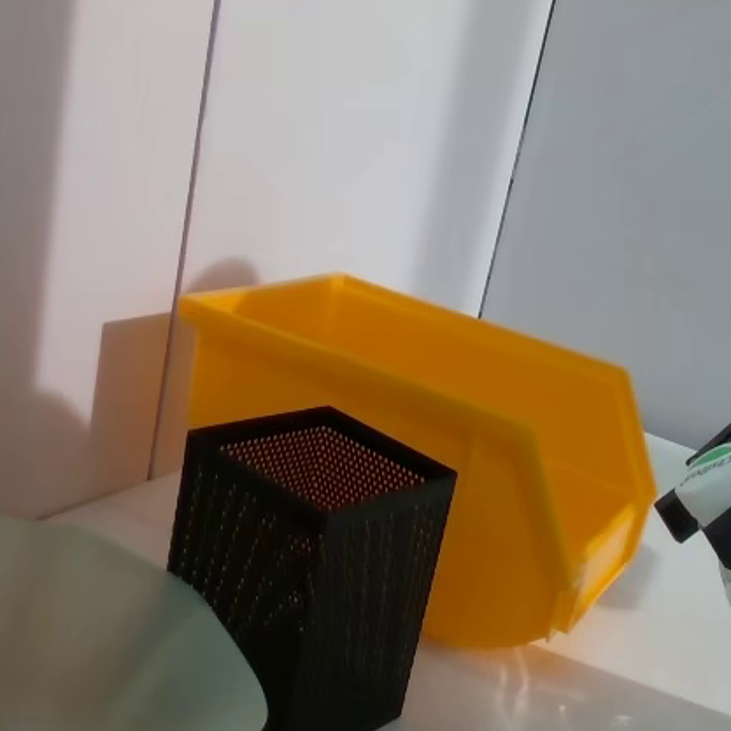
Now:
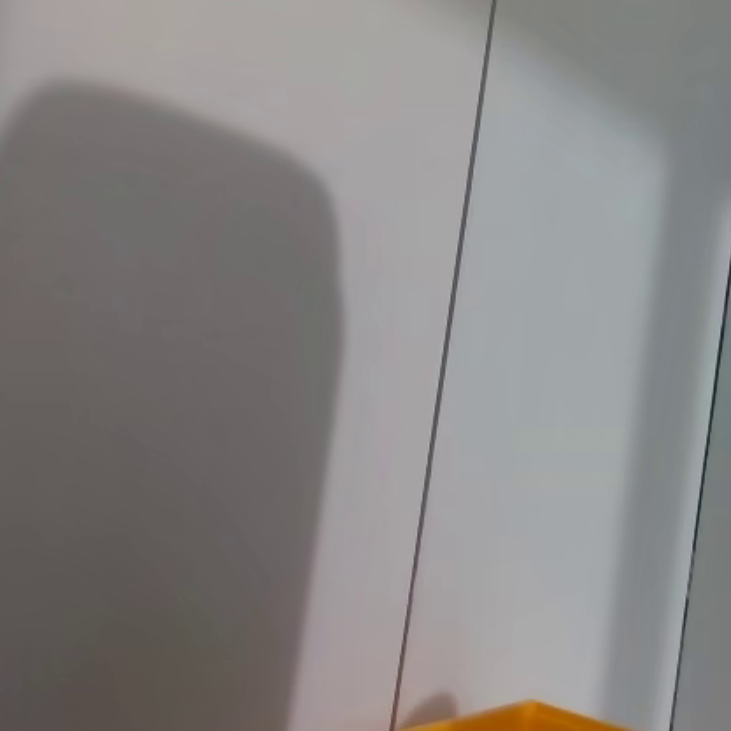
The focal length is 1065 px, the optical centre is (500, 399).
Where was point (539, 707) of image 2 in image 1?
[346, 280]
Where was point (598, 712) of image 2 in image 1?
[409, 289]
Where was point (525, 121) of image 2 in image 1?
out of view
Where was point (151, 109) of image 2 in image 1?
out of view
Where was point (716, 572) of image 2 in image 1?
[543, 153]
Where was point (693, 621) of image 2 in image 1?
[514, 204]
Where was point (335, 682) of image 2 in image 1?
[103, 237]
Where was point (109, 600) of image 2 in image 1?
out of view
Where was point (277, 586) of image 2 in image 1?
[17, 112]
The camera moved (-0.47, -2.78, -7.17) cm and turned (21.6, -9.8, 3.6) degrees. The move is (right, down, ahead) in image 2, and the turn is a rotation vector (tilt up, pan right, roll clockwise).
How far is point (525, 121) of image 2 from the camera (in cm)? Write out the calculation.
Same point in image 1: out of view, so can't triangulate
Depth ≈ 69.1 cm
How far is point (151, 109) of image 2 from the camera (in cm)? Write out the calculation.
Same point in image 1: out of view, so can't triangulate
Depth ≈ 45.7 cm
